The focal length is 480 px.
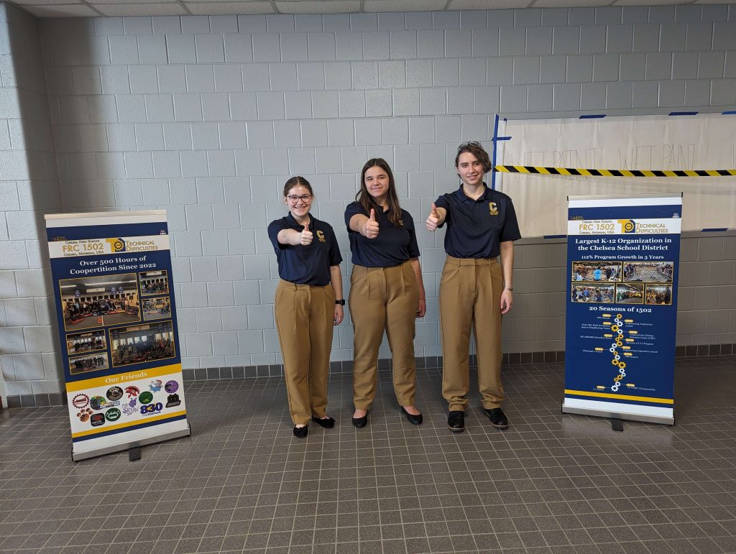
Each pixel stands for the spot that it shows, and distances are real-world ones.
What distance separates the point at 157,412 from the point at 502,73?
3.79 m

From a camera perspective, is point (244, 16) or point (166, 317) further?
point (244, 16)

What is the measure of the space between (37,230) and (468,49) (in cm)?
379

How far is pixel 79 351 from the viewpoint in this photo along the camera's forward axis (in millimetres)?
2992

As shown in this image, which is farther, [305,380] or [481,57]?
[481,57]

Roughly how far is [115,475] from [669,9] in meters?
5.48

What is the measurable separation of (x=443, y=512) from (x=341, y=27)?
3.68 meters

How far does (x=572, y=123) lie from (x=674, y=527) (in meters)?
3.19

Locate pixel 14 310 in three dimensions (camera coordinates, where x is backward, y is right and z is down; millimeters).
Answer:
(-3852, -2811, 263)

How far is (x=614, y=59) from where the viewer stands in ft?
13.7

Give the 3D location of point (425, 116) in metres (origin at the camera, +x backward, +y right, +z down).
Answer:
(-4.18, 0.49, -1.39)

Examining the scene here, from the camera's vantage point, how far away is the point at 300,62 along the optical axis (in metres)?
4.05

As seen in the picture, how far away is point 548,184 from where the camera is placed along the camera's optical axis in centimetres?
428

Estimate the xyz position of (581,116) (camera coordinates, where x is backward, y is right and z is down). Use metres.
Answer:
(-4.22, 1.86, -1.40)

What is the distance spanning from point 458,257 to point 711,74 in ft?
9.96

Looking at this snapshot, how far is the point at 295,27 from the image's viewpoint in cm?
400

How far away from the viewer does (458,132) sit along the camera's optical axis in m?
4.21

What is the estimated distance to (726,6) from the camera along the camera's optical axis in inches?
163

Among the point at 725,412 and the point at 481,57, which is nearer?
the point at 725,412

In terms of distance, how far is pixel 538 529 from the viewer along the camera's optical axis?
228 cm

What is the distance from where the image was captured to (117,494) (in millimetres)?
2672

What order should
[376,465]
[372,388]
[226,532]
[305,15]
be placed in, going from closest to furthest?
[226,532] → [376,465] → [372,388] → [305,15]

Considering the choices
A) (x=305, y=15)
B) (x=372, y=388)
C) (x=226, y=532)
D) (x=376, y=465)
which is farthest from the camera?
(x=305, y=15)
